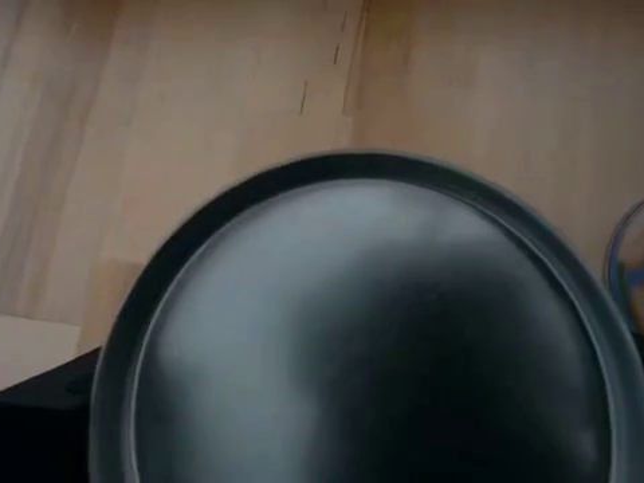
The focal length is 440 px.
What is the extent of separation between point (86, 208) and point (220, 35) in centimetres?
9.0

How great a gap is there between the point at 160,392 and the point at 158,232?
117mm

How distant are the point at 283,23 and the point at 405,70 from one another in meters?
0.056

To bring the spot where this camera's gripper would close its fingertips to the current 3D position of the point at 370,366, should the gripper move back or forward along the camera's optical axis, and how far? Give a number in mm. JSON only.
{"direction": "back", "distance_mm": 46}

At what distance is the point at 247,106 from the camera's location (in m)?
0.177

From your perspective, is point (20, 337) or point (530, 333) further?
point (20, 337)

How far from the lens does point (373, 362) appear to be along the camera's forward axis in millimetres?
62

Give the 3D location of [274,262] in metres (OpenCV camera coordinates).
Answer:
(-0.007, 0.003, 0.066)

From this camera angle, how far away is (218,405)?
0.063 m

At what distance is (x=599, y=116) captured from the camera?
151 millimetres

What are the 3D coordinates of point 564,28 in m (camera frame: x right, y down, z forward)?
(0.092, -0.081, 0.160)

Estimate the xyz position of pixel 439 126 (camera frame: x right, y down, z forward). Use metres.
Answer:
(0.044, -0.043, 0.161)

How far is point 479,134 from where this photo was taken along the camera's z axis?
0.516 feet

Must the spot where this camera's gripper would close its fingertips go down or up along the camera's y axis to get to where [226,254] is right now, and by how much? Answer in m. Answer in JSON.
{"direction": "up", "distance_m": 0.018}

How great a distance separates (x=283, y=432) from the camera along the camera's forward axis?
6.1 centimetres

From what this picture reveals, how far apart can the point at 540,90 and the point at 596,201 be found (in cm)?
4.6

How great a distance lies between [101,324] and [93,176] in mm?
60

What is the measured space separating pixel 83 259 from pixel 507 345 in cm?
16.6

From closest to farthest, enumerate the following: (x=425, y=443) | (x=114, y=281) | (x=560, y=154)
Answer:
(x=425, y=443)
(x=560, y=154)
(x=114, y=281)

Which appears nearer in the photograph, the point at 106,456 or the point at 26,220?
the point at 106,456

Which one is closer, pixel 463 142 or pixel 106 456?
pixel 106 456

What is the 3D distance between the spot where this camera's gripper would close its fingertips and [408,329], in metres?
0.047

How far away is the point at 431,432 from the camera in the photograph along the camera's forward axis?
60 millimetres

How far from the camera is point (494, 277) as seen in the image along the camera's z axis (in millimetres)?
62

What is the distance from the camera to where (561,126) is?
15.3 centimetres

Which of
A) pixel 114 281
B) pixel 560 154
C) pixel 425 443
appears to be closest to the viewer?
pixel 425 443

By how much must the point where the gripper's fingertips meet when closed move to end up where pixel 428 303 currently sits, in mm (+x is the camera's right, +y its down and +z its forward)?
(-1, -11, -46)
